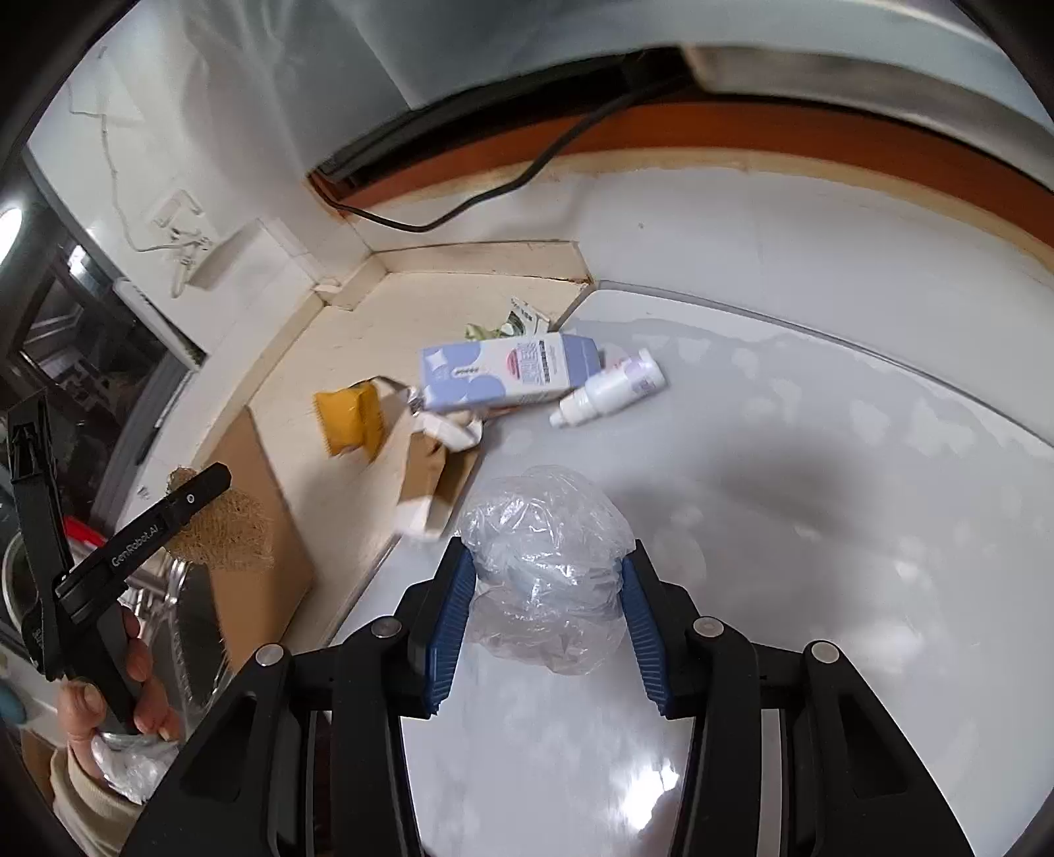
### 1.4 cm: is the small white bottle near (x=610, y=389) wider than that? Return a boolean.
True

